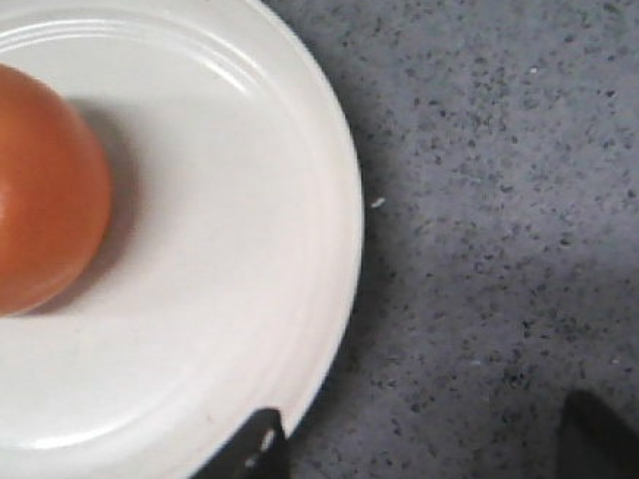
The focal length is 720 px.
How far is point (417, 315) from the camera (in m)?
0.223
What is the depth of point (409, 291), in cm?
22.5
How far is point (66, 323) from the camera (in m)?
0.222
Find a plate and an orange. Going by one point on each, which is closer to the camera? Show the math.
Plate: pixel (207, 313), depth ≈ 22.1 cm
Orange: pixel (31, 181), depth ≈ 18.5 cm
Comparison: 18.5 < 22.1
Closer to the camera: orange
